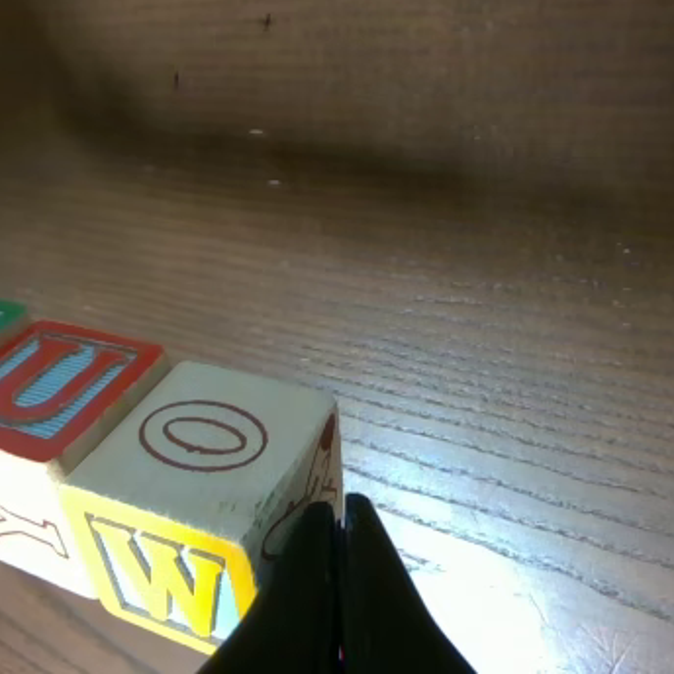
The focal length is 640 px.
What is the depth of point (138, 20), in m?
0.224
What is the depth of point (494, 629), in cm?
18.6
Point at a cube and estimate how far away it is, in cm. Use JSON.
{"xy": [189, 494], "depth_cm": 8.5}
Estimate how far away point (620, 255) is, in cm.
16.7
